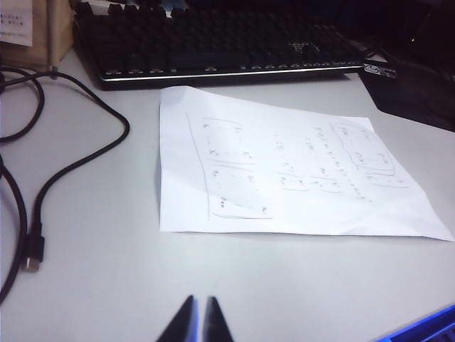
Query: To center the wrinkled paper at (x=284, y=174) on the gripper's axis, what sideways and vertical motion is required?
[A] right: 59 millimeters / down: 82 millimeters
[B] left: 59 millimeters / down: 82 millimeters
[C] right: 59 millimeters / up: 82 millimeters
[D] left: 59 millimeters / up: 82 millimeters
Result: A
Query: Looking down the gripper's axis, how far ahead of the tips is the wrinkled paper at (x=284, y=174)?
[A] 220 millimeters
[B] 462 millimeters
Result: A
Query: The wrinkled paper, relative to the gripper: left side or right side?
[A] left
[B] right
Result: B
